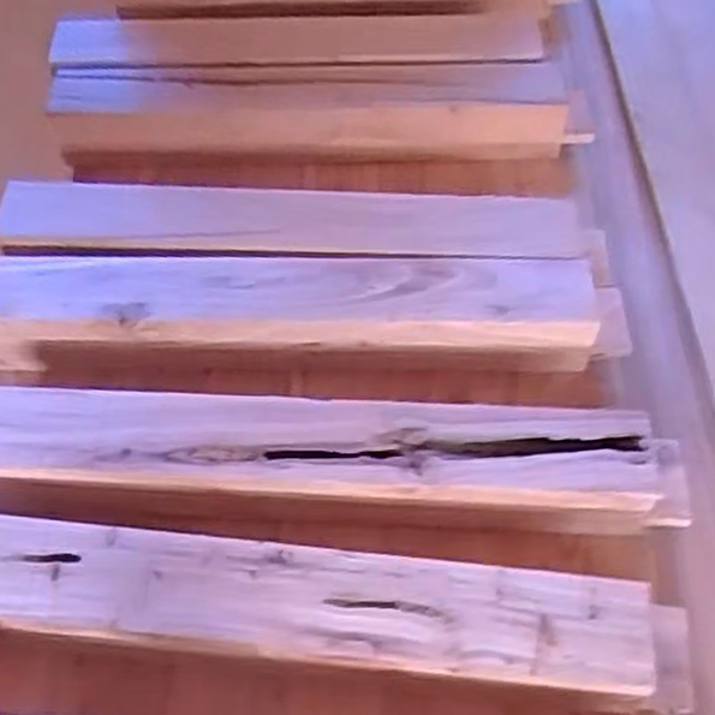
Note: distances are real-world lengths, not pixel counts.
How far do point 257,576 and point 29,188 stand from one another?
14.36 inches

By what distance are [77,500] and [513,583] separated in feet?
0.905

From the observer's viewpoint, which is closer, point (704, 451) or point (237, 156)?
point (704, 451)

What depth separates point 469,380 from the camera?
0.671 metres

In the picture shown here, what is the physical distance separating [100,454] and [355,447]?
15.7 centimetres

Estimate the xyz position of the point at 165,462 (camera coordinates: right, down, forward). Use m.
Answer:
(-0.118, 0.064, 0.559)

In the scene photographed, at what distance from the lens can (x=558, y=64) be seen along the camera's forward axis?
2.692ft

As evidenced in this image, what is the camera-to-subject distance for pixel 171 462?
22.00 inches

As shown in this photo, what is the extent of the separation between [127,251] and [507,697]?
0.402 m

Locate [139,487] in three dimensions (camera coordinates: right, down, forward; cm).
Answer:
(-13.5, 8.1, 56.5)

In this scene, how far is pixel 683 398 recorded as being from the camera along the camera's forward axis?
67.1 centimetres

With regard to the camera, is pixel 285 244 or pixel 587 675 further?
pixel 285 244

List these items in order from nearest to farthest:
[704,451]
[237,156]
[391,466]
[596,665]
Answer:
[596,665] < [391,466] < [704,451] < [237,156]

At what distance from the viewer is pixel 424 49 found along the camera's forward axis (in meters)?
0.828

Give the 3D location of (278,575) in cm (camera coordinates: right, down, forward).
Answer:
(-4.5, 12.3, 51.1)

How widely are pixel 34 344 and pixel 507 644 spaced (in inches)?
15.19

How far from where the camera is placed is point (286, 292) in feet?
2.106

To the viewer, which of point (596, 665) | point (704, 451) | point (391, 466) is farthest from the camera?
point (704, 451)

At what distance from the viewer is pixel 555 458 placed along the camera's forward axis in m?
0.559

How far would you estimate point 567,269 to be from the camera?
2.138 feet

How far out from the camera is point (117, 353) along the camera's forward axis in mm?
652

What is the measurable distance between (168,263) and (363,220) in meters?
0.148

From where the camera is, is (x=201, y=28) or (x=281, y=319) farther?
(x=201, y=28)
